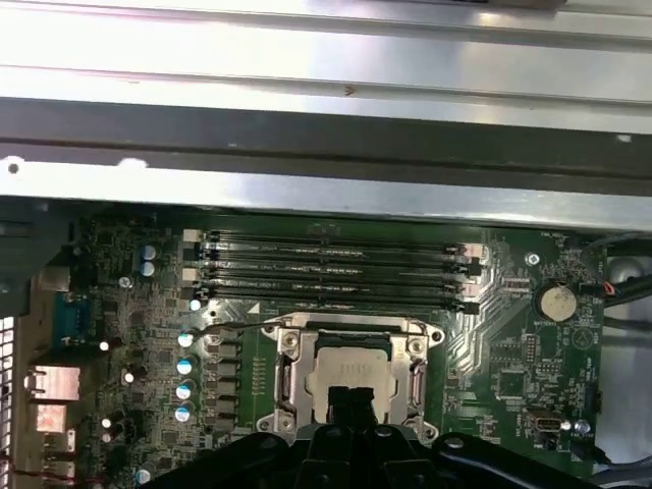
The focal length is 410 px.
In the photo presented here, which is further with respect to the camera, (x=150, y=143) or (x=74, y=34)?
(x=74, y=34)

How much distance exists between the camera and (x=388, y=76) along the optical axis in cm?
25.1

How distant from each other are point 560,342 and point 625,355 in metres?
0.052

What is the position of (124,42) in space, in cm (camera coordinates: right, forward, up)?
(-12.3, 24.8, 12.8)

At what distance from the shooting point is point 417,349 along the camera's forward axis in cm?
22.2

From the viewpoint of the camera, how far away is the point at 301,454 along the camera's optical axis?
10.9cm

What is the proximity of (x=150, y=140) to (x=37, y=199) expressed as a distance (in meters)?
0.028

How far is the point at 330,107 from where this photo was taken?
0.254 m

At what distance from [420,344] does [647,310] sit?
149 millimetres

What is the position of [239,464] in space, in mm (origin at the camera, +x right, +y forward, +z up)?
(-20, 98, -52)

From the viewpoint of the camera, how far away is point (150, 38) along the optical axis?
0.248 metres

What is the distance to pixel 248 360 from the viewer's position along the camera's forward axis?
22.7 cm

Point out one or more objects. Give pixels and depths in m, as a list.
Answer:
- silvery cpu cover (288, 372): 0.222 m

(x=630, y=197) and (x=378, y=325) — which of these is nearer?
(x=630, y=197)

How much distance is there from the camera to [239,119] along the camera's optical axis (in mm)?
76

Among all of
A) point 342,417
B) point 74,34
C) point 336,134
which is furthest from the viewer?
point 74,34

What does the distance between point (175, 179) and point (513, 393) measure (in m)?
0.226

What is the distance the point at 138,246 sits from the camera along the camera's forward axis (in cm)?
22.6
